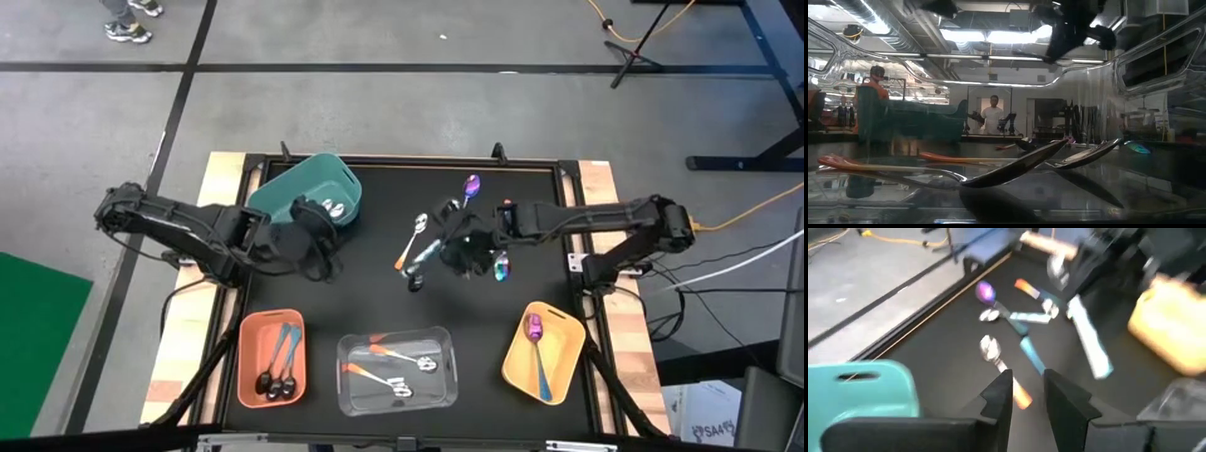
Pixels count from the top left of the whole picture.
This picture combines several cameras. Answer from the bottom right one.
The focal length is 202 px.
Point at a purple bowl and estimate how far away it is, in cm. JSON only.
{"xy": [986, 290], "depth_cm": 53.4}
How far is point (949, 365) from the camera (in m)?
0.420
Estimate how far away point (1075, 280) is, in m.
0.264
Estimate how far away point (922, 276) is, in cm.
191.0
